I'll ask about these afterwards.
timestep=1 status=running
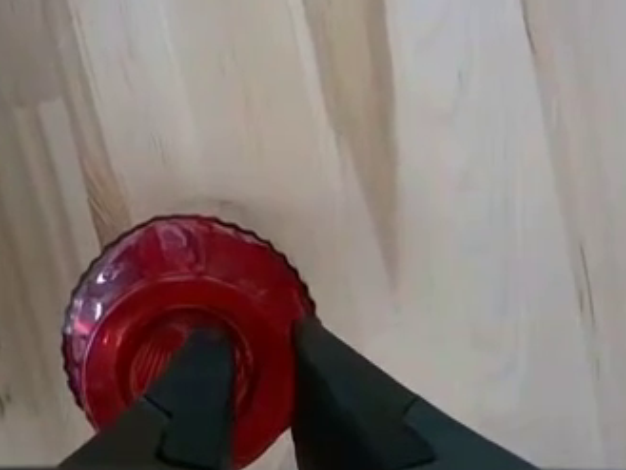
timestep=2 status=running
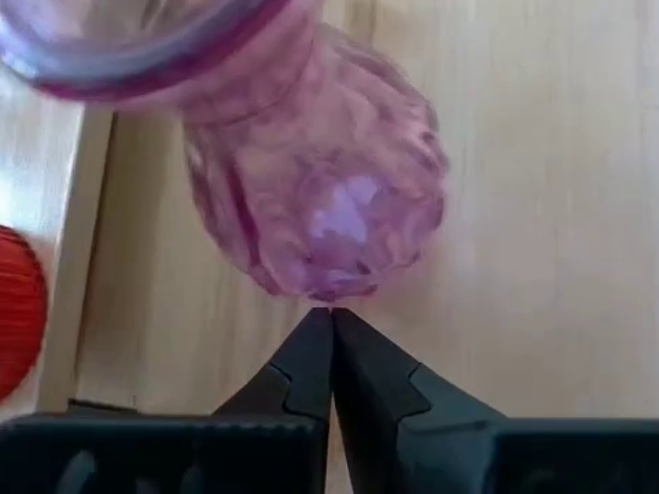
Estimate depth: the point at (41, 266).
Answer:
Approximately 130 millimeters
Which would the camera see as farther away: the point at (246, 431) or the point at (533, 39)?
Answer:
The point at (533, 39)
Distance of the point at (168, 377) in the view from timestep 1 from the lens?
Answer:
Approximately 78 millimeters
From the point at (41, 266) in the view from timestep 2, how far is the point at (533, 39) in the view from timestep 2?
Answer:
Approximately 168 millimeters
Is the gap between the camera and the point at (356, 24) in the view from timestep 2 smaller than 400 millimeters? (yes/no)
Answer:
Yes
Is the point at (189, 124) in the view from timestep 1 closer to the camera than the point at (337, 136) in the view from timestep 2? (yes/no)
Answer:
No
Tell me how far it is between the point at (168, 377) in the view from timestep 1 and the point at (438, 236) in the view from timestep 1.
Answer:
Approximately 184 millimeters
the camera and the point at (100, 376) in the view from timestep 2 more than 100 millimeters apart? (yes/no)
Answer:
Yes
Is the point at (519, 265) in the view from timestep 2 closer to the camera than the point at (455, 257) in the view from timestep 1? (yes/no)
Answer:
Yes
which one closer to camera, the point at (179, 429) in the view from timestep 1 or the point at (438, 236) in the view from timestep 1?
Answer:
The point at (179, 429) in the view from timestep 1
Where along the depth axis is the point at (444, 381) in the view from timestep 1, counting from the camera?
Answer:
Approximately 253 millimeters
